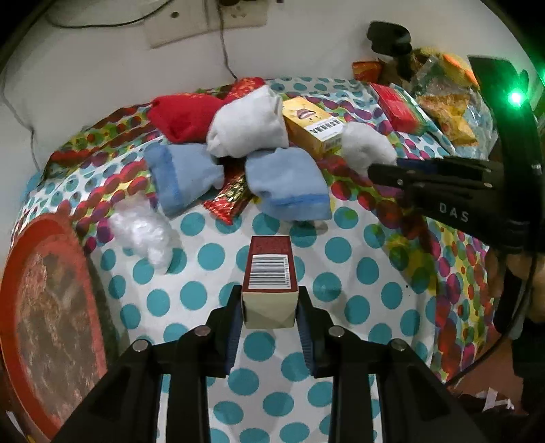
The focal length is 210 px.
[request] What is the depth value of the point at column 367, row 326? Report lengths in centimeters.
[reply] The depth is 14.9 cm.
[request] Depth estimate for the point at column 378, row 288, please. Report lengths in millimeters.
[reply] I'd say 162 mm.
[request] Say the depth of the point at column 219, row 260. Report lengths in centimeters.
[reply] It's roughly 17.2 cm from the lens.
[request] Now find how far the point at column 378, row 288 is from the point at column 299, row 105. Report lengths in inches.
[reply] It comes to 8.6 in.
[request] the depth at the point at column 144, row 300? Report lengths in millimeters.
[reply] That's 155 mm.
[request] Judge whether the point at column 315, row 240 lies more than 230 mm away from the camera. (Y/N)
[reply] N
